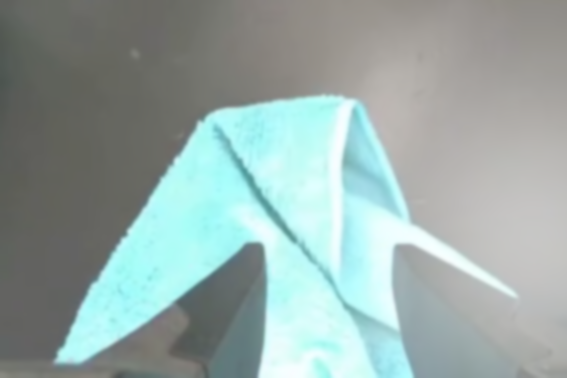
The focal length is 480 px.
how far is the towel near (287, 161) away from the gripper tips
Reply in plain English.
From the end effector fingertips to the towel near (287, 161) it is 11 centimetres.
